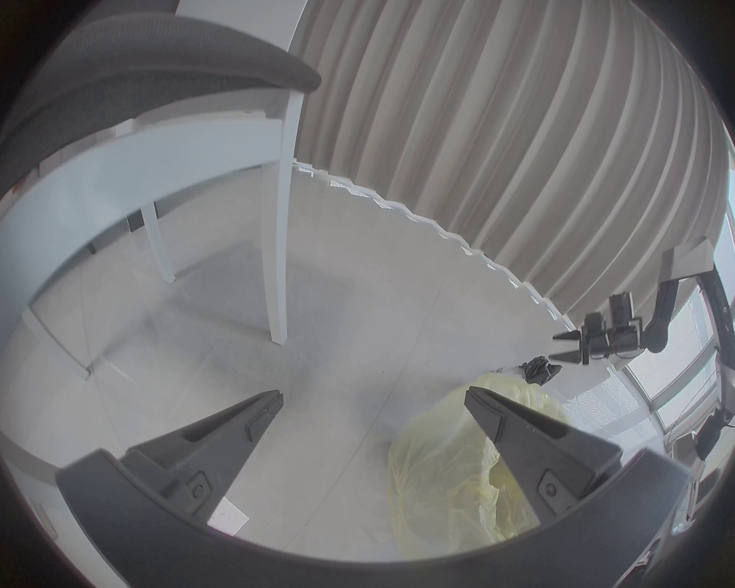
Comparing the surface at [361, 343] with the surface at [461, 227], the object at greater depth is the surface at [461, 227].
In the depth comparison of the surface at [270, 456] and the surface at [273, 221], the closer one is the surface at [273, 221].
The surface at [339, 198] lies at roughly 1.119 meters from the camera.
